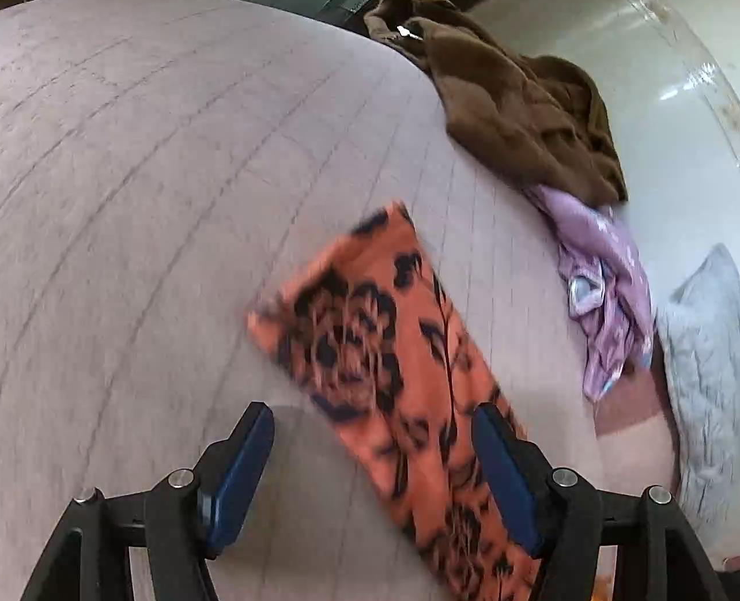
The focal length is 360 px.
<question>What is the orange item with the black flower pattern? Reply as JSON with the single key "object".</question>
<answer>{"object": "folded cloth"}</answer>
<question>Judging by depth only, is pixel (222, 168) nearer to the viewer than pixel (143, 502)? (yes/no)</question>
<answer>no</answer>
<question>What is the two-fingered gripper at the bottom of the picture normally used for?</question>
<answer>It is used for grasping and holding objects.</answer>
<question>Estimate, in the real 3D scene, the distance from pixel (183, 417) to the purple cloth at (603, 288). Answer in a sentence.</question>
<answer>I'd say 0.430 meters.</answer>
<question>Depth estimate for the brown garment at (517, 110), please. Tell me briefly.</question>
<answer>0.316 meters or so.</answer>
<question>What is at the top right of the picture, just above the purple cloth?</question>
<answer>It is a crumpled piece of brown fabric, possibly a garment.</answer>
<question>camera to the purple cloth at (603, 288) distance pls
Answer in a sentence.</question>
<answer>That's 0.357 meters.</answer>
